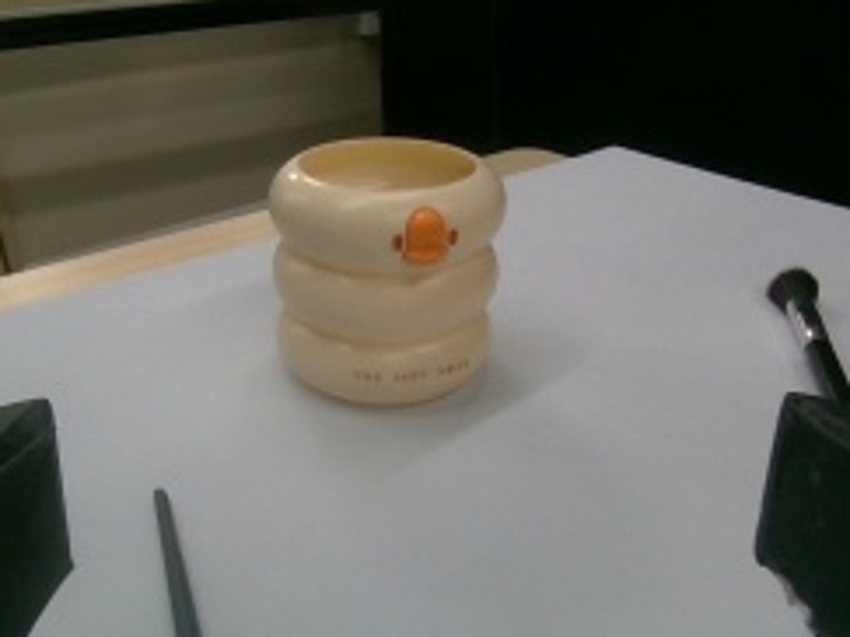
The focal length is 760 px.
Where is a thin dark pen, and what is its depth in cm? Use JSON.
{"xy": [183, 610], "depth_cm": 24.1}
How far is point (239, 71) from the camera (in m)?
1.643
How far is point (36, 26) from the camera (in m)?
1.052
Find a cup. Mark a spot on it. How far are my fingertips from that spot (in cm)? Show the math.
Where the fingertips would meet: pixel (406, 422), depth ≈ 11.2 cm
Cup: pixel (383, 204), depth ≈ 29.2 cm
Ahead = object depth − fingertip depth = 29.2 − 11.2 = 18.0 cm
Right of the fingertips ≈ 0.8 cm
Down from the fingertips ≈ -7.3 cm
Distance = √(ahead² + right² + down²) = √(18.0² + 0.8² + (-7.3)²) = 19.4 cm
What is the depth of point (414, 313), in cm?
31.2
